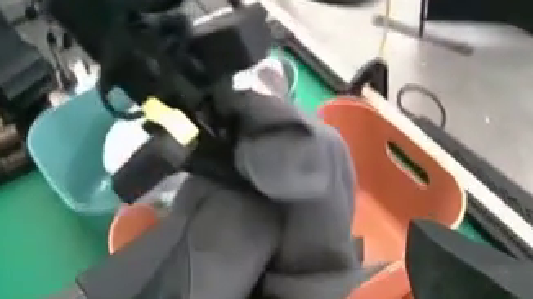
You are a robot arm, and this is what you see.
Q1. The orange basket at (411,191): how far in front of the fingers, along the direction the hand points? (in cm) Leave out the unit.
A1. 35.9

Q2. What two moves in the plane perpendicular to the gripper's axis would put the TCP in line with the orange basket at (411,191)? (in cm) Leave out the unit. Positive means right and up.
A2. +14.0, -16.2

